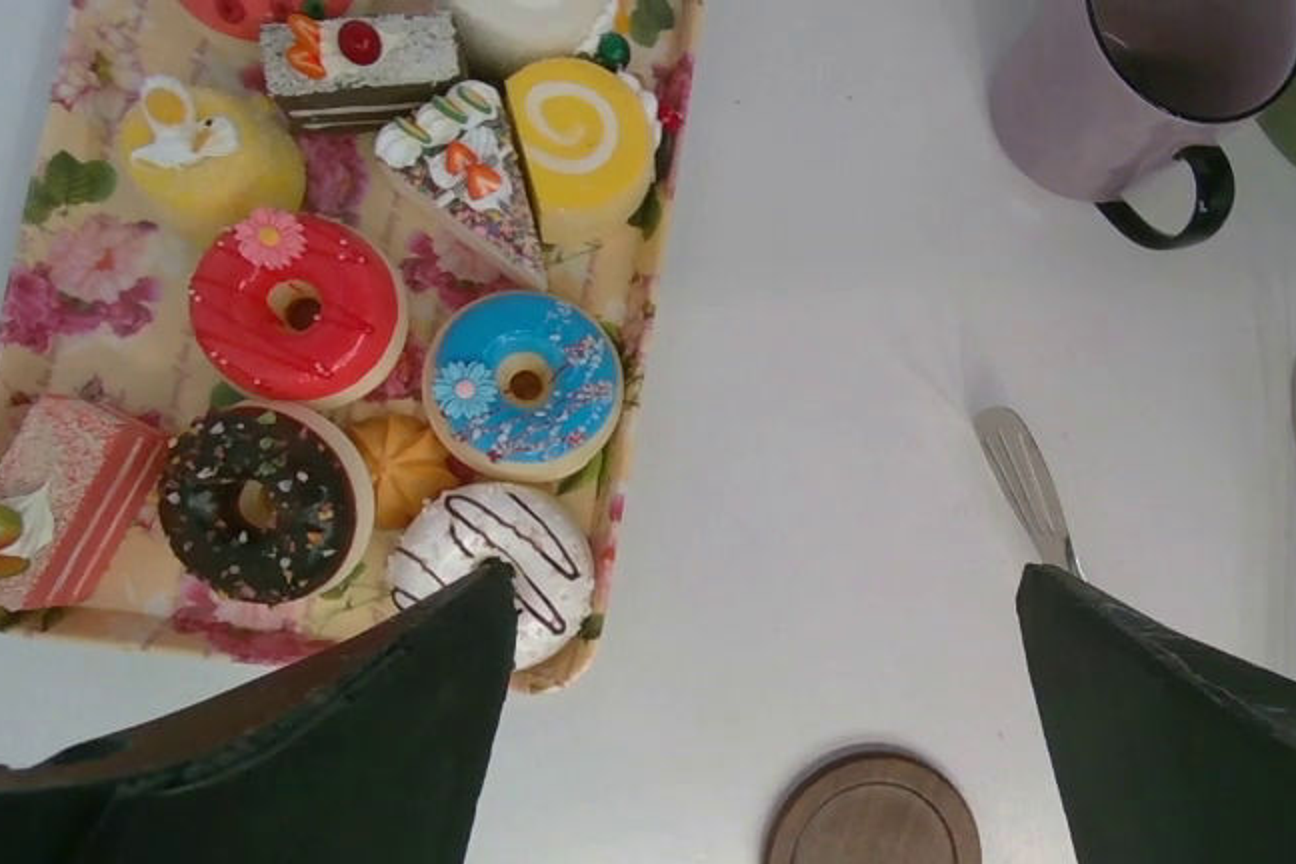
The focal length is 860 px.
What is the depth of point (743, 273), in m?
0.35
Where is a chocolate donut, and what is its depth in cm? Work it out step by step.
Position in the image: (269, 481)
Edges: (160, 491), (372, 515)
Size in pixels = √((372 - 160)² + (515 - 491)²) = 213 px
Real size ≈ 6.5 cm
Depth = focal length × real size / size in pixels = 860 × 6.5 / 213 = 26.2 cm
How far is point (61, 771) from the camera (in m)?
0.07
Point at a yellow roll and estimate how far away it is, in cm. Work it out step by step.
Position in the image: (581, 121)
Edges: (565, 59), (609, 229)
Size in pixels = √((609 - 565)² + (229 - 59)²) = 176 px
Real size ≈ 6.1 cm
Depth = focal length × real size / size in pixels = 860 × 6.1 / 176 = 29.8 cm
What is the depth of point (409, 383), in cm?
31.7
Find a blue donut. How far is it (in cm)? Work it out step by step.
Position in the image: (521, 371)
Edges: (428, 359), (619, 411)
Size in pixels = √((619 - 428)² + (411 - 359)²) = 198 px
Real size ≈ 6.7 cm
Depth = focal length × real size / size in pixels = 860 × 6.7 / 198 = 29.1 cm
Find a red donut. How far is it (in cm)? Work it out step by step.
Position in the image: (297, 309)
Edges: (282, 399), (315, 216)
Size in pixels = √((315 - 282)² + (399 - 216)²) = 186 px
Real size ≈ 6.3 cm
Depth = focal length × real size / size in pixels = 860 × 6.3 / 186 = 29.1 cm
